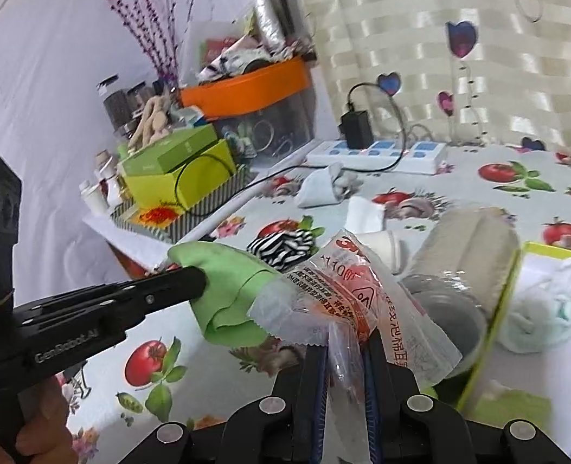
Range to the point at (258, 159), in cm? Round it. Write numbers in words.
Seventy-three centimetres.
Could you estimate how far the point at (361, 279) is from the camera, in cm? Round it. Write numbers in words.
Thirteen centimetres.
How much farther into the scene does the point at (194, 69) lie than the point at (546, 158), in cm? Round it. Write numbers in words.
Twenty-six centimetres.
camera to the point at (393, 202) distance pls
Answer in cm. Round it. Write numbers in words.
Forty-five centimetres.
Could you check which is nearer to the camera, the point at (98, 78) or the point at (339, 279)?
The point at (339, 279).
